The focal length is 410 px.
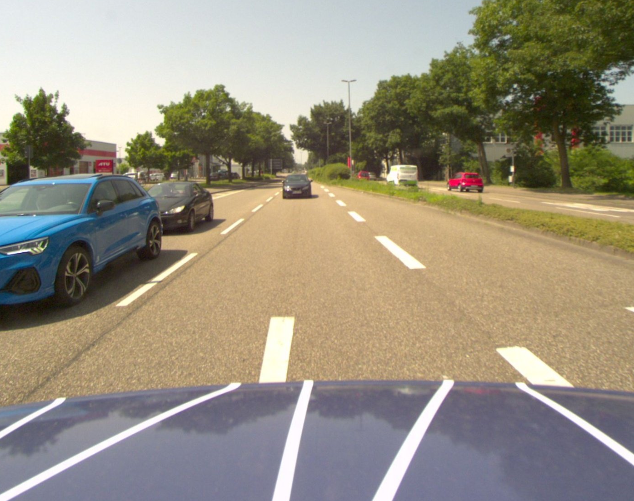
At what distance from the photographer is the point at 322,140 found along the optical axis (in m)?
73.0

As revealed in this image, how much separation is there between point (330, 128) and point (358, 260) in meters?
70.2

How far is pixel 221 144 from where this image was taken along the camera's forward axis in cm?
4502

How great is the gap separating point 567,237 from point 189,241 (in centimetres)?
842

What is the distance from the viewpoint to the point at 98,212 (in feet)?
20.6

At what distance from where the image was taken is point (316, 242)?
974 cm

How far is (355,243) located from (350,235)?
1207 mm

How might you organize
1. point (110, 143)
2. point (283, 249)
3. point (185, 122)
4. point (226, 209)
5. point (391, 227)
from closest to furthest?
point (283, 249) < point (391, 227) < point (226, 209) < point (185, 122) < point (110, 143)

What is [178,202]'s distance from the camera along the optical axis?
11.1 m

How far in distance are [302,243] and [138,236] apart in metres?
3.76

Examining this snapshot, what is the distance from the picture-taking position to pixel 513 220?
10372 millimetres

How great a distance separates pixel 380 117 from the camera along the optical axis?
58234mm

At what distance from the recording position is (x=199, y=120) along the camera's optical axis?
125 feet

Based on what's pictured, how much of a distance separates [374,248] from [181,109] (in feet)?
126

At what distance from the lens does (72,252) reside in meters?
5.00

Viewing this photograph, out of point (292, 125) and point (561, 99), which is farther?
point (292, 125)

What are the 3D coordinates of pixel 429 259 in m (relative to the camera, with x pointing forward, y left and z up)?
(7.80, -2.06, -0.13)

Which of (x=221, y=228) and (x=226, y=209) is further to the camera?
(x=226, y=209)

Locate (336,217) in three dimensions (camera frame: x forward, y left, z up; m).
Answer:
(14.76, -0.68, 1.23)

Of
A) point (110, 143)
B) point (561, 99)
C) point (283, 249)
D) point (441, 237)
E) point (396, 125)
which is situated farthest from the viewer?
point (110, 143)

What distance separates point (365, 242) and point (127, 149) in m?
54.5

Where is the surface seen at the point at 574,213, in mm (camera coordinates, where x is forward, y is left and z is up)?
(15572, -9556, 1423)

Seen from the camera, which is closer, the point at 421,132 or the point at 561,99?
the point at 561,99
